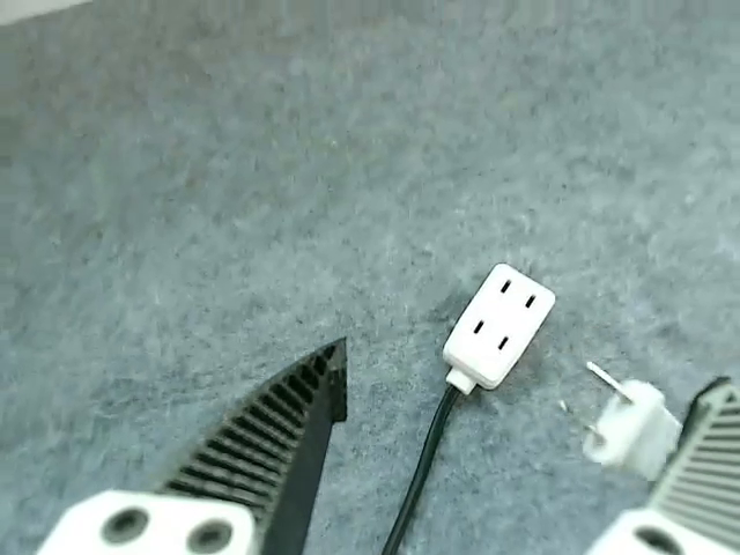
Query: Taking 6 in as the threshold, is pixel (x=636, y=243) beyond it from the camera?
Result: Yes
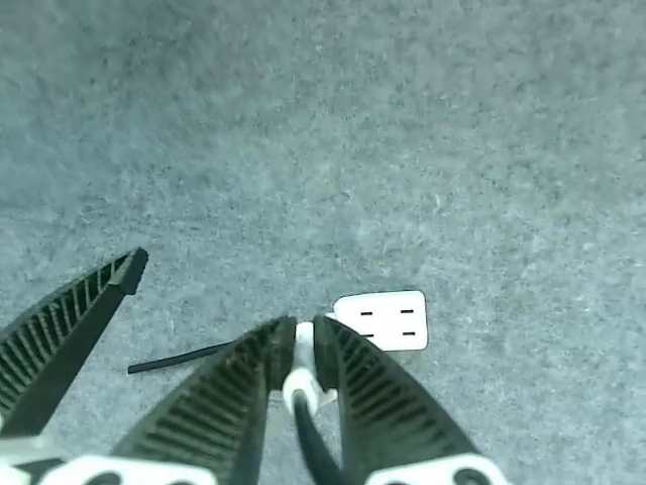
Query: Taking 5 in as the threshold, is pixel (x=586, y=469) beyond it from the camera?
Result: Yes
